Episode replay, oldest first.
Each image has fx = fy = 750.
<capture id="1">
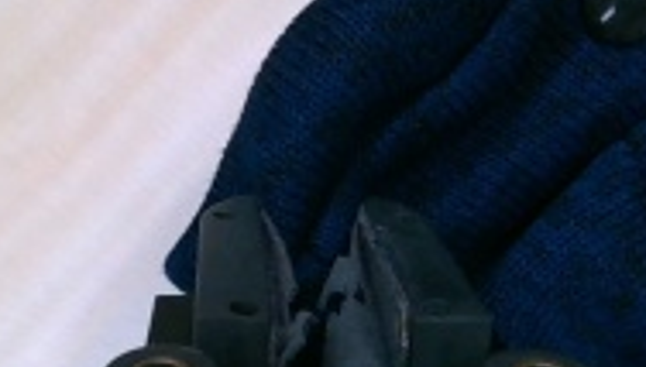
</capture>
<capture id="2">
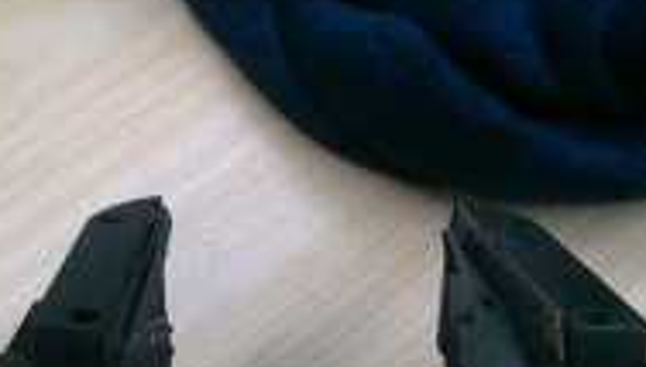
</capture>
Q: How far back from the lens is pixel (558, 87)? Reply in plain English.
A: Estimated at 149 mm.
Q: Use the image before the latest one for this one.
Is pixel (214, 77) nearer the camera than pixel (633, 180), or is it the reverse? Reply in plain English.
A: Pixel (633, 180), by the look of it.
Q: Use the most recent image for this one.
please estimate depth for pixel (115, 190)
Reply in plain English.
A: 142 mm.
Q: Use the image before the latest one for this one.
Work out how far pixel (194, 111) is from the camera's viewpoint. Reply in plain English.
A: Pixel (194, 111) sits about 207 mm away.
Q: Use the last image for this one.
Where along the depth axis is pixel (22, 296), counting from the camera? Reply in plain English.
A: About 127 mm from the camera.
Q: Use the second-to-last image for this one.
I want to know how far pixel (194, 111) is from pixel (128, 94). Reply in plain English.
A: Roughly 21 mm in a straight line.
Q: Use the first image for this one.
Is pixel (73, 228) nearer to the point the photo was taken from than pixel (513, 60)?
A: No
